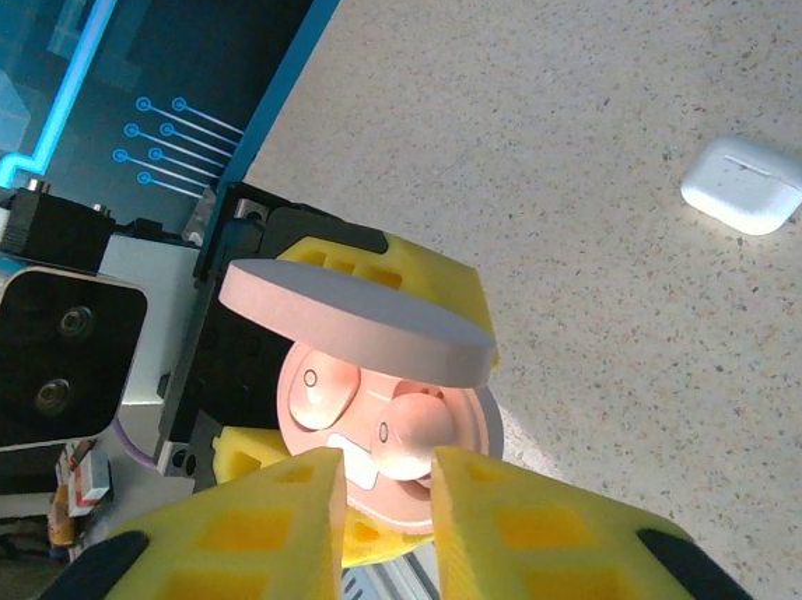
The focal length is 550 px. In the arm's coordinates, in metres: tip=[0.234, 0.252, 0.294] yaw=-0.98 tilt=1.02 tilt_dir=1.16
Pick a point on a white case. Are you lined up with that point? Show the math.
White case: at (746, 185)
Spot straight below the gripper: (736, 461)
Offset right in the picture ≈ 0.038 m
Offset up in the picture ≈ 0.143 m
Picture right, in the arm's axes = (cos(yaw), sin(yaw)) = (cos(-0.98), sin(-0.98)) = (0.557, -0.830)
Picture up, in the arm's axes = (-sin(yaw), cos(yaw)) = (0.830, 0.557)
Move = offset right × picture right + offset up × picture up = 0.038 × (0.557, -0.830) + 0.143 × (0.830, 0.557) = (0.140, 0.048) m
Target = tip + move = (0.234, 0.252) + (0.140, 0.048) = (0.374, 0.300) m
Length of the move = √(0.140² + 0.048²) = 0.148 m
Lined up (within 0.02 m)? 0.148 ≥ 0.02, so no
